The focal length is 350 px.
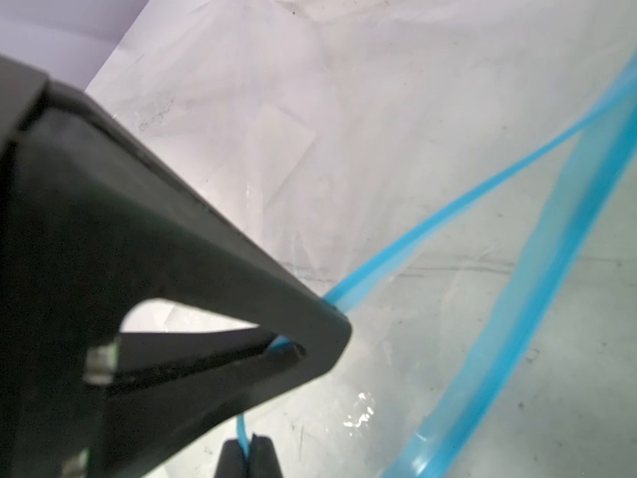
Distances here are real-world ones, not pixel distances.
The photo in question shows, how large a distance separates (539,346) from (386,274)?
0.053 meters

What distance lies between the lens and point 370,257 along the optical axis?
6.48 inches

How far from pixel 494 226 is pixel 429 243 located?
23mm

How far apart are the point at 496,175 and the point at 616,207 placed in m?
0.036

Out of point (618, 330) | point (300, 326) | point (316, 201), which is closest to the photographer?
point (300, 326)

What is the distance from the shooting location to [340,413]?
14.2 centimetres

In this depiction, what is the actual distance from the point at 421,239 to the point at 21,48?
18.75 inches

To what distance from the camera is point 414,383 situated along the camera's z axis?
13.9 cm

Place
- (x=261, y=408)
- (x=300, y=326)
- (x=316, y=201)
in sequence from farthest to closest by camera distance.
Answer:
(x=316, y=201) > (x=261, y=408) > (x=300, y=326)

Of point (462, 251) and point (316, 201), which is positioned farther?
point (316, 201)

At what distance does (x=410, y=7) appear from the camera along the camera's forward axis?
0.719ft

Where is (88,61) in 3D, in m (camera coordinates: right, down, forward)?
(-0.293, -0.214, 0.402)

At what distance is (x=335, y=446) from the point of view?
0.138 m

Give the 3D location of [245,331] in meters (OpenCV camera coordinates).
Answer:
(-0.019, 0.023, 0.087)

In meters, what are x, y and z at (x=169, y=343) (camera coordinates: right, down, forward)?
(-0.037, 0.024, 0.079)

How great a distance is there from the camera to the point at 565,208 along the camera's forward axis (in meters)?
0.148

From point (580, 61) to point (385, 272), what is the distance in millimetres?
111

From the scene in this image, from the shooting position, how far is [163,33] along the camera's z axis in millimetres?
340

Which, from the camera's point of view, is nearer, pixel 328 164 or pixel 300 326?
pixel 300 326

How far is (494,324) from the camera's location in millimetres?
139

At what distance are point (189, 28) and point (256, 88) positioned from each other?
14.4 centimetres

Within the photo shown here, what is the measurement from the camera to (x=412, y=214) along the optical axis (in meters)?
0.167

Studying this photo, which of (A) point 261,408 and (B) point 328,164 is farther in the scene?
(B) point 328,164
